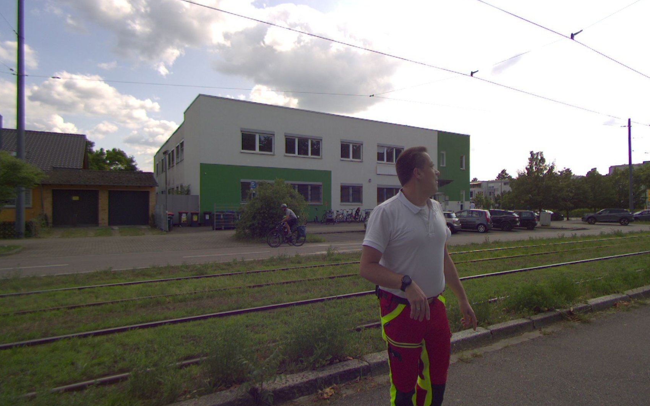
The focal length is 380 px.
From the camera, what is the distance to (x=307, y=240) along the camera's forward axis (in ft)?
53.7

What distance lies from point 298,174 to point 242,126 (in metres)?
5.80

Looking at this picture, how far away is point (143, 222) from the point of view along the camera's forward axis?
25.9 metres

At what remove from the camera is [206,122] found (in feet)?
91.6

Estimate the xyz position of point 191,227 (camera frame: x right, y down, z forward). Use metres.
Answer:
(-8.33, 1.47, 23.95)

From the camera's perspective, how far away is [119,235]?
19422 mm

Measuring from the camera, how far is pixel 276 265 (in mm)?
9085

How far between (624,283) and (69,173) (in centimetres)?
2890

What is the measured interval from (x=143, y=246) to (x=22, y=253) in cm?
362

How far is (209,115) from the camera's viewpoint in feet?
91.9

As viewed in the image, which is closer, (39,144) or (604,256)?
(604,256)

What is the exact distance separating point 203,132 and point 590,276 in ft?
84.9

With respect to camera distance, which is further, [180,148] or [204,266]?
[180,148]

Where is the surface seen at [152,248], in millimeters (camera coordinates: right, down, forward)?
(-6396, 1640, 14288)

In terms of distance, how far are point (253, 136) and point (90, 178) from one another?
11.3m

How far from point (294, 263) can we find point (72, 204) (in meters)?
21.1

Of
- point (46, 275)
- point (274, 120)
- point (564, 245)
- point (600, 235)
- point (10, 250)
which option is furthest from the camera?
point (274, 120)

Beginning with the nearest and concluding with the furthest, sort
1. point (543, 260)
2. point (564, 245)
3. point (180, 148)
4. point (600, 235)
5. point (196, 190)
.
point (543, 260)
point (564, 245)
point (600, 235)
point (196, 190)
point (180, 148)

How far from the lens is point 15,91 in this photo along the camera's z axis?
1866 cm

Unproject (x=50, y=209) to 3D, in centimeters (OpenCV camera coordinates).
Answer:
(-1666, 35, 2366)

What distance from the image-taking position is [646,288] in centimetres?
621

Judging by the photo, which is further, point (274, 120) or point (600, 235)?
point (274, 120)

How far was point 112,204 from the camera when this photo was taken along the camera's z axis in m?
25.3
